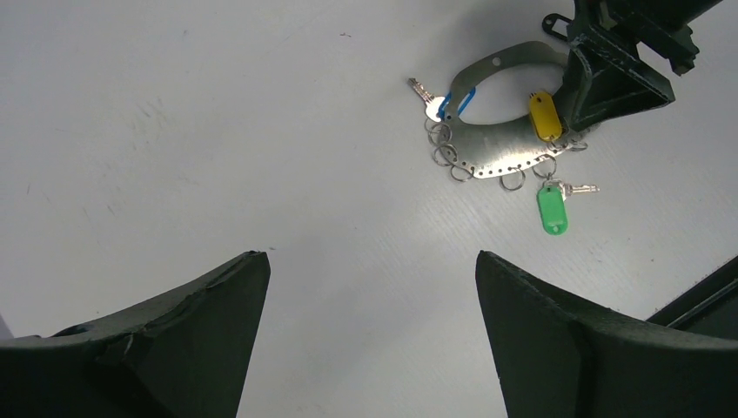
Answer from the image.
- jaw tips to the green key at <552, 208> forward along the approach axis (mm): 153
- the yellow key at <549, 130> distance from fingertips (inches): 11.2
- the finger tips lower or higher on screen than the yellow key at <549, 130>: lower
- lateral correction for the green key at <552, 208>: right
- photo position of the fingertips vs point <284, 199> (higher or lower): lower
